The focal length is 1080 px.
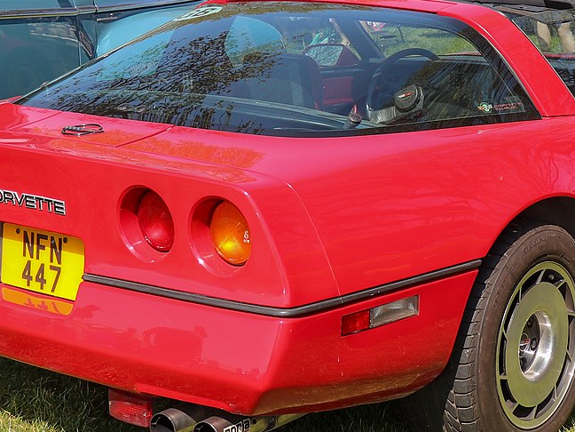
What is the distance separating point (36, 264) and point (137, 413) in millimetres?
475

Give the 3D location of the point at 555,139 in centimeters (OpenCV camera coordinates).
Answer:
(81, -23, 323)

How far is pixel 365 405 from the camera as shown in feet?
11.2

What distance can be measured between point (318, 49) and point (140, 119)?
0.67 metres

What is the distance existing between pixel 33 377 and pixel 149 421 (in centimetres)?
109

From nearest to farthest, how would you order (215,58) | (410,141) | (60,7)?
1. (410,141)
2. (215,58)
3. (60,7)

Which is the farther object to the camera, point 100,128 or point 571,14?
point 571,14

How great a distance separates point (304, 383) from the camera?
2511 mm

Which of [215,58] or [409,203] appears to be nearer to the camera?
[409,203]

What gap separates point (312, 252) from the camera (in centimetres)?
246

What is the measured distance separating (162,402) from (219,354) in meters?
0.49

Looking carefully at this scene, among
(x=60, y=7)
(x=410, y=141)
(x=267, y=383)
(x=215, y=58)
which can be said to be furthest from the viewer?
(x=60, y=7)

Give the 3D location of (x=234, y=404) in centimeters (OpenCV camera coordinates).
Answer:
(-12, 43, 249)

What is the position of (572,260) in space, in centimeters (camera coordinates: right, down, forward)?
(86, 13, 322)

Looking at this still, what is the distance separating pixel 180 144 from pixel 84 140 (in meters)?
0.27

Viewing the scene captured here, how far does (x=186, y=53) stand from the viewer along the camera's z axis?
11.4 ft

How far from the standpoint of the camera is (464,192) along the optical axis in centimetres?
284

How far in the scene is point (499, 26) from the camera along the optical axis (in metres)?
3.43

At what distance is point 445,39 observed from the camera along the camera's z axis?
3.35m

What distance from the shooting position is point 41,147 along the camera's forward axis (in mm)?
2842

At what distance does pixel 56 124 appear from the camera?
10.1 ft

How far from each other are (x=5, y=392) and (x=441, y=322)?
5.22 feet

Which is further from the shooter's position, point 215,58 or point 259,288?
point 215,58
